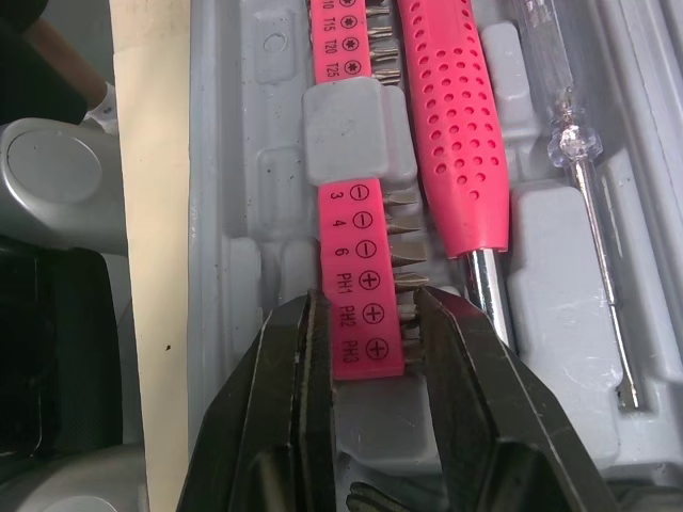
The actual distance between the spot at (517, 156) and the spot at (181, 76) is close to 114 mm.
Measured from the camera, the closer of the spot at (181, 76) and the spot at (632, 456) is the spot at (632, 456).
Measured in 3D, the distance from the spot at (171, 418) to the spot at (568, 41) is 156 mm.
